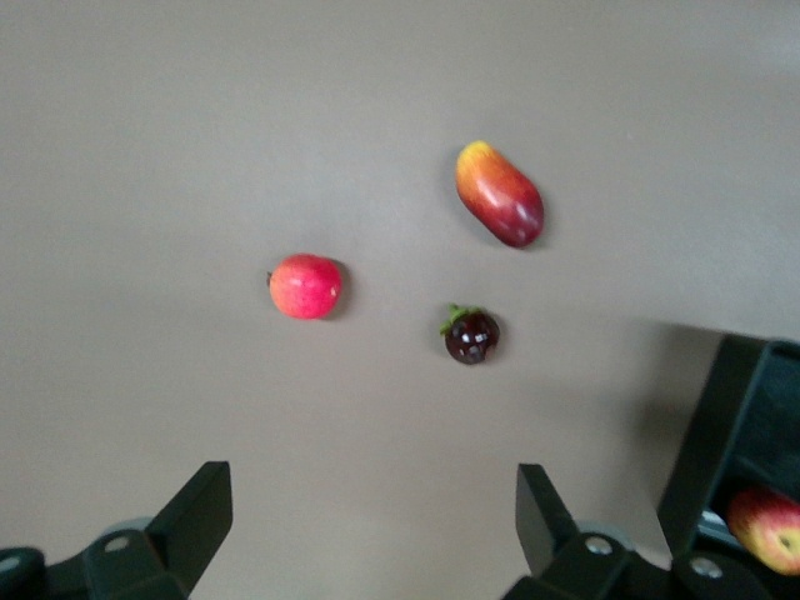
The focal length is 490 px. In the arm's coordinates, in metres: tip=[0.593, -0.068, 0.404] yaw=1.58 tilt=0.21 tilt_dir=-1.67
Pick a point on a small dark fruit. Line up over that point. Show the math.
Small dark fruit: at (470, 331)
Spot straight below the gripper: (465, 341)
Offset right in the image ≈ 0.005 m
Offset up in the image ≈ 0.010 m
Image right, in the arm's axes = (cos(yaw), sin(yaw)) = (cos(1.58), sin(1.58)) = (-0.009, 1.000)
Image up, in the arm's axes = (-sin(yaw), cos(yaw)) = (-1.000, -0.009)
Move = offset right * image right + offset up * image up = 0.005 * (-0.009, 1.000) + 0.010 * (-1.000, -0.009) = (-0.010, 0.005) m
Goal = tip + move = (0.593, -0.068) + (-0.010, 0.005) = (0.583, -0.063) m
Length of the move = sqrt((-0.010)^2 + 0.005^2) = 0.011 m
Lined up before the move (within 0.02 m)? 0.011 < 0.02, so yes
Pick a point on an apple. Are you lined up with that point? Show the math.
Apple: at (304, 284)
Spot straight below the gripper: (465, 341)
Offset right in the image ≈ -0.172 m
Offset up in the image ≈ 0.064 m
Image right, in the arm's axes = (cos(yaw), sin(yaw)) = (cos(1.58), sin(1.58)) = (-0.009, 1.000)
Image up, in the arm's axes = (-sin(yaw), cos(yaw)) = (-1.000, -0.009)
Move = offset right * image right + offset up * image up = -0.172 * (-0.009, 1.000) + 0.064 * (-1.000, -0.009) = (-0.062, -0.173) m
Goal = tip + move = (0.593, -0.068) + (-0.062, -0.173) = (0.531, -0.241) m
Length of the move = sqrt((-0.062)^2 + (-0.173)^2) = 0.184 m
Lined up (within 0.02 m)? 0.184 >= 0.02, so no
